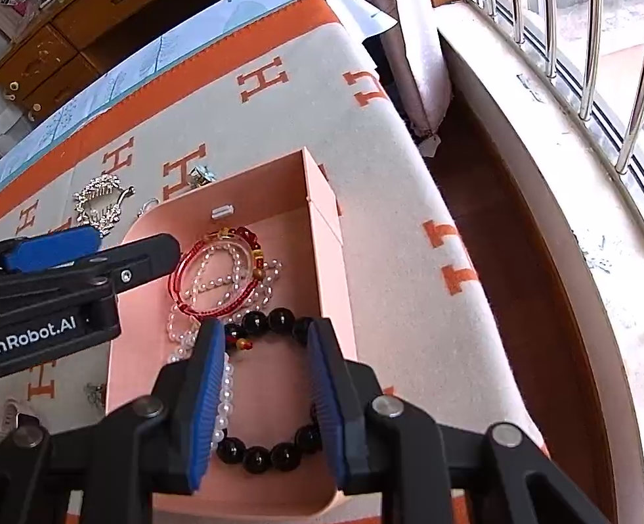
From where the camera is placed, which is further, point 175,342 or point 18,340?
point 175,342

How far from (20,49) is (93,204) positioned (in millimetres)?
1107

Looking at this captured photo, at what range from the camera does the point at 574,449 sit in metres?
0.579

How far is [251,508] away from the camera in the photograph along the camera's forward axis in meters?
0.159

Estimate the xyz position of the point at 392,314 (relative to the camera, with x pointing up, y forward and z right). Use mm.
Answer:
(-27, 204, 36)

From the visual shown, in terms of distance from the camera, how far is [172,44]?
0.450 metres

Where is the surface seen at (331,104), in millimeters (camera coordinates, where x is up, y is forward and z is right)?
(116, 284, 9)

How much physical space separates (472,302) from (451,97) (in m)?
0.908

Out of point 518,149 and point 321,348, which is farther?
point 518,149

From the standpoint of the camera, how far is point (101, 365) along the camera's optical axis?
26.0 centimetres

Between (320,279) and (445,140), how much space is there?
0.905 meters

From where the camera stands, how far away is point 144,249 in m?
0.155

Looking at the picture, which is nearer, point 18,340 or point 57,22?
point 18,340

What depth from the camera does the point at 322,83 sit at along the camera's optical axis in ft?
0.980

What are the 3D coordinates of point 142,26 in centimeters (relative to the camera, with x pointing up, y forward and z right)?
(78.4, 107.4, -58.3)

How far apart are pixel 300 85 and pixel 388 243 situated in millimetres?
169

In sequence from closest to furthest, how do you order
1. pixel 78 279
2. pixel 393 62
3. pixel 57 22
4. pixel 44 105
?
pixel 78 279 → pixel 393 62 → pixel 57 22 → pixel 44 105

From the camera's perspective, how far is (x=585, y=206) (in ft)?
1.703

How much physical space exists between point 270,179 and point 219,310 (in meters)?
0.083

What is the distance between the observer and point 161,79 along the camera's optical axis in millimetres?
408

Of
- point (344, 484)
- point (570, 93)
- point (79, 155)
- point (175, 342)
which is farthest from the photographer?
point (570, 93)

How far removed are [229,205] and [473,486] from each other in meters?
0.205

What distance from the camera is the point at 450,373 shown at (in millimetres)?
181
